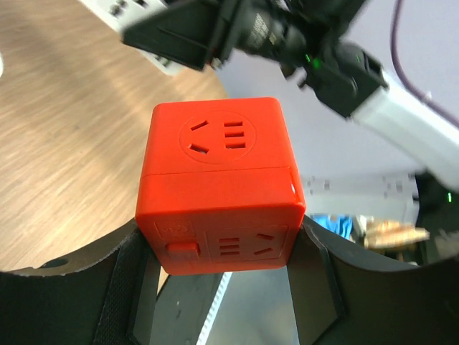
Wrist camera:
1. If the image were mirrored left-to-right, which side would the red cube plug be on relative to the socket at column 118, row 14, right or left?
left
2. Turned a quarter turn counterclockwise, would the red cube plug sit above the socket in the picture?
yes
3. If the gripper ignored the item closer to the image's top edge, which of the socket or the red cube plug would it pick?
the red cube plug
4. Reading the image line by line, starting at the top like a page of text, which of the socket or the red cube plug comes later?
the red cube plug
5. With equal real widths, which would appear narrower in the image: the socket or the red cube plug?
the socket
